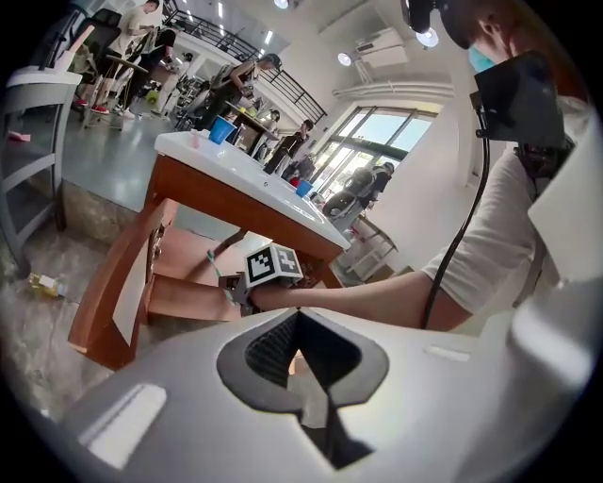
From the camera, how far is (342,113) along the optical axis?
4128 millimetres

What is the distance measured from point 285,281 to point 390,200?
9.256ft

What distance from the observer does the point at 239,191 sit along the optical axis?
0.256m

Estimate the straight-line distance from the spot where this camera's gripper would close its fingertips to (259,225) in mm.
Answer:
246

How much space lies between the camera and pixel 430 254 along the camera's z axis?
1.666 m

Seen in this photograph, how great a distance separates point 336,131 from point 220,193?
593.4cm

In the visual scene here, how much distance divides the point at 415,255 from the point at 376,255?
661mm

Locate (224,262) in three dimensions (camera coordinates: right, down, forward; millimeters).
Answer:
(-287, 97, 517)

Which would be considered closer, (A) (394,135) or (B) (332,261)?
(B) (332,261)

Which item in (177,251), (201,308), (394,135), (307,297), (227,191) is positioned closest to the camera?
(307,297)

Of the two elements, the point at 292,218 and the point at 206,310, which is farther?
the point at 206,310

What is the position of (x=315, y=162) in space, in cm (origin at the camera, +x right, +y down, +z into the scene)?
(60.2, -266.3, 466.5)

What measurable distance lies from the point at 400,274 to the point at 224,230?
94.54 inches

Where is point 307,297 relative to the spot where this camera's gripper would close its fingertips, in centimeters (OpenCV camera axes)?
(0.7, 3.9, 9.9)

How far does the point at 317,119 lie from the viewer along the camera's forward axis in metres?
4.905

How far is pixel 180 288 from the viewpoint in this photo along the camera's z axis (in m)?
0.547

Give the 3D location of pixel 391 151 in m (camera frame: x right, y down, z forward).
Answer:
(2.283, -2.120, 2.795)

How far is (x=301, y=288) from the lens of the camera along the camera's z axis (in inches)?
22.48

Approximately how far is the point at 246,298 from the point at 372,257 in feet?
7.103

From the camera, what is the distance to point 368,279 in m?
2.210

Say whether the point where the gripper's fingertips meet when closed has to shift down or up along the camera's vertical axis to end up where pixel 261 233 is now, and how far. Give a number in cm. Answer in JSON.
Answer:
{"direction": "up", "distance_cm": 6.4}

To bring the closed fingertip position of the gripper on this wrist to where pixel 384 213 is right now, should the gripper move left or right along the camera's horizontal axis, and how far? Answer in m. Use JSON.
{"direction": "right", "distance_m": 1.580}

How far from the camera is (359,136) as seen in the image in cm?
368.3

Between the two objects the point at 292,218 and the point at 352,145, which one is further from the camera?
the point at 352,145

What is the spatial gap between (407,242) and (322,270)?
2.182 meters

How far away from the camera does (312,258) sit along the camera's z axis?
58.4 centimetres

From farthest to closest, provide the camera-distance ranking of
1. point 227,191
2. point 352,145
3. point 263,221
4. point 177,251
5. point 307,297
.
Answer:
point 352,145 → point 177,251 → point 263,221 → point 227,191 → point 307,297
